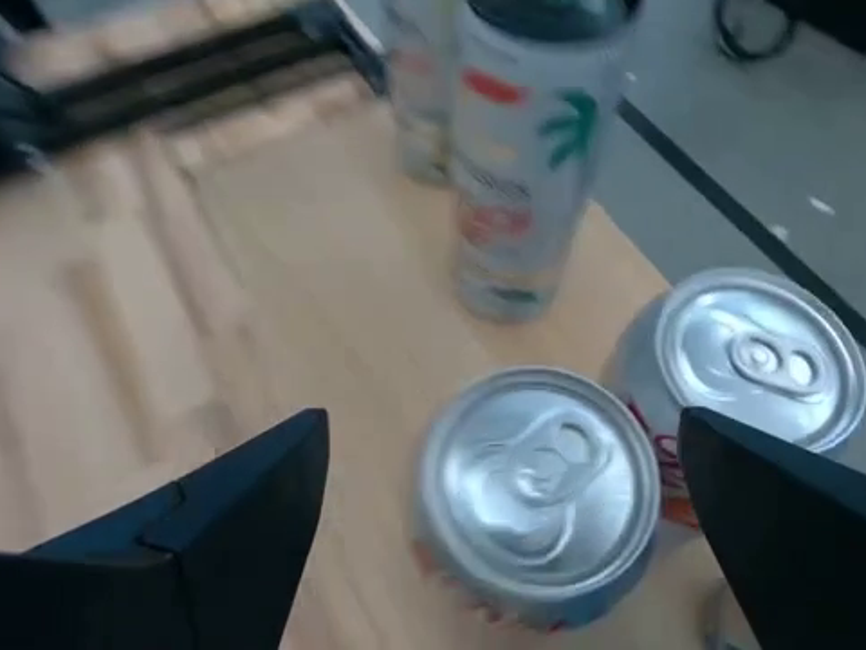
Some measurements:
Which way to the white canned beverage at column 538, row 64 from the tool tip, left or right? Right.
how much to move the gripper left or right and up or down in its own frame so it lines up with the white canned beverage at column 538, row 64 Right by 0.013 m and up by 0.068 m.
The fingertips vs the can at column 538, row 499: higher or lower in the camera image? Higher.
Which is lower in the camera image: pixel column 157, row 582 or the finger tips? Pixel column 157, row 582.
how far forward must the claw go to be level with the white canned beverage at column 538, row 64 0.088 m.
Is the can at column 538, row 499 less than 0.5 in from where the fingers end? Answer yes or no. No.
